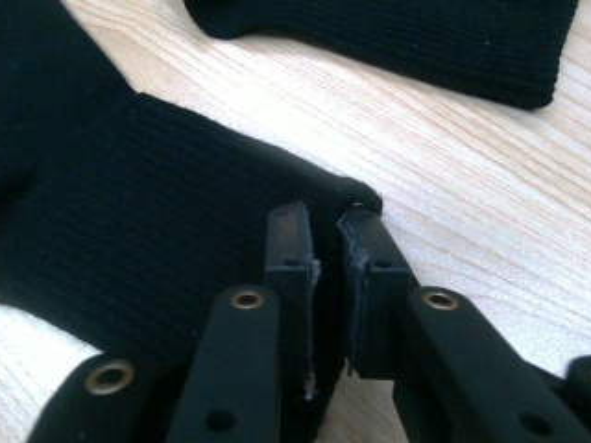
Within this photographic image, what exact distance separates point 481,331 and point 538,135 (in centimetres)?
9.8

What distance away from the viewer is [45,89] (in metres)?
0.131

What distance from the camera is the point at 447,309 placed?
2.73 inches

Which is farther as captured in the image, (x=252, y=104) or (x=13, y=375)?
(x=252, y=104)

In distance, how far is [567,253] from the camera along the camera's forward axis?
11.8 centimetres

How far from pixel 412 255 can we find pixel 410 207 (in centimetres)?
1.6

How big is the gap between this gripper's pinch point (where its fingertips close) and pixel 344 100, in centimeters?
5.9

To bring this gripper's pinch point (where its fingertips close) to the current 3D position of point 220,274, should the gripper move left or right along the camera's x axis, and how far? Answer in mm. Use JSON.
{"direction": "left", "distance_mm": 23}

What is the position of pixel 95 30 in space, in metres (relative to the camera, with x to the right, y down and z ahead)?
(-0.081, -0.077, 0.157)

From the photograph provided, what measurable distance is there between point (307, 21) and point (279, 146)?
5.2cm

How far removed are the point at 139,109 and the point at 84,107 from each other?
20 mm

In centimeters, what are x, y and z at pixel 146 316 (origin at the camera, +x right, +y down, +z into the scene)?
(-3.4, 2.2, 9.1)

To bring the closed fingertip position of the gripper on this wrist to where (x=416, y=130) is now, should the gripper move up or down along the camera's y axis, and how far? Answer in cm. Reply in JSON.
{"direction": "up", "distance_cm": 3.9}

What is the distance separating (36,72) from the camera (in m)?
0.135

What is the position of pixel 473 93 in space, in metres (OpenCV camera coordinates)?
(0.061, -0.044, 0.139)

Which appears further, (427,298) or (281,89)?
(281,89)

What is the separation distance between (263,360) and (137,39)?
14.6 cm

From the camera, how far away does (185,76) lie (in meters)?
0.147

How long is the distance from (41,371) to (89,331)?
3.0 cm

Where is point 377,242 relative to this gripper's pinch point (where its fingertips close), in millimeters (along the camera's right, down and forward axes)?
(13, -4, -29)

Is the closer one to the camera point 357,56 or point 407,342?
point 407,342

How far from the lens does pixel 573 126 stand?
0.135 meters

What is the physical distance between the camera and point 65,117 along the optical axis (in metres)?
0.125

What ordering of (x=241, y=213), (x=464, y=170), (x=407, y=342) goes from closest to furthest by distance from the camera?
1. (x=407, y=342)
2. (x=241, y=213)
3. (x=464, y=170)

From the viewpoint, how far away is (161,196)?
10.6 cm

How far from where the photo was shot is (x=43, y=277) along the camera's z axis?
9.5 centimetres

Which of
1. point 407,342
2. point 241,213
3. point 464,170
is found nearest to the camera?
point 407,342
